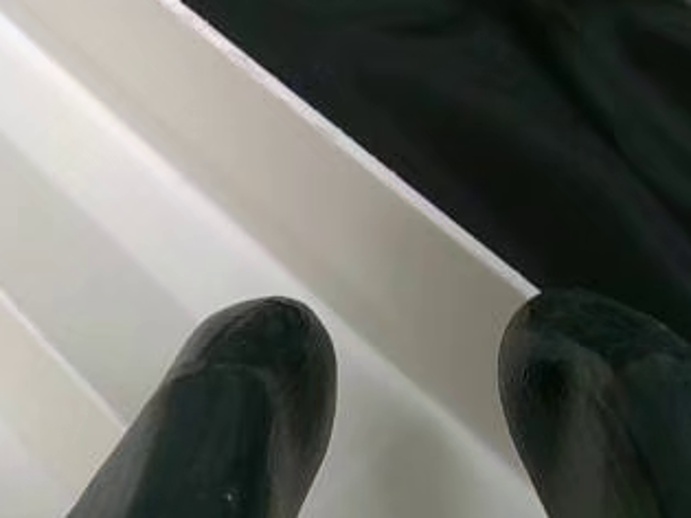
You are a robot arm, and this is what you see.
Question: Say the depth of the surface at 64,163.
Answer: About 16.2 cm.

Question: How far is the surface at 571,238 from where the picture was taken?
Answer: About 15.7 cm.

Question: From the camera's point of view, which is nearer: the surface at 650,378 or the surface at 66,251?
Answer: The surface at 650,378.

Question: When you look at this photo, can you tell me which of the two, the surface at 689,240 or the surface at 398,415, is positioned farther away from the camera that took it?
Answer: The surface at 689,240.

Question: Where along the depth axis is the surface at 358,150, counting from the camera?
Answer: About 14.2 cm.

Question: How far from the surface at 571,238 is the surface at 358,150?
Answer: About 4.2 cm.

